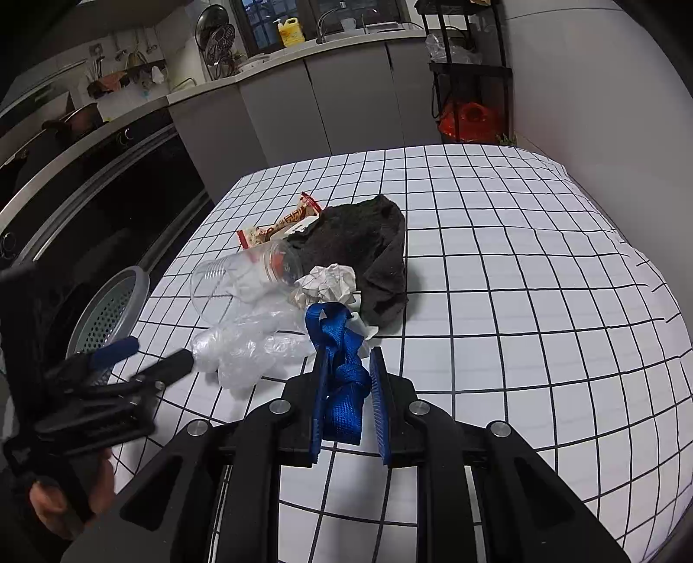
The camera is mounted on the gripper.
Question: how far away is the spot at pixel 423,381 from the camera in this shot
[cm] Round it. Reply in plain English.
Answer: The depth of the spot at pixel 423,381 is 18cm.

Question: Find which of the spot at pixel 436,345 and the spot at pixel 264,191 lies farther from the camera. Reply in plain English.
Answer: When the spot at pixel 436,345 and the spot at pixel 264,191 are compared by camera distance, the farther is the spot at pixel 264,191.

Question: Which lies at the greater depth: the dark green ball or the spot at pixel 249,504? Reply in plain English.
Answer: I can't spot any dark green ball.

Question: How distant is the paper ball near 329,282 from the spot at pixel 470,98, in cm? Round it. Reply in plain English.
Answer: The distance from the spot at pixel 470,98 to the paper ball near 329,282 is 117cm.

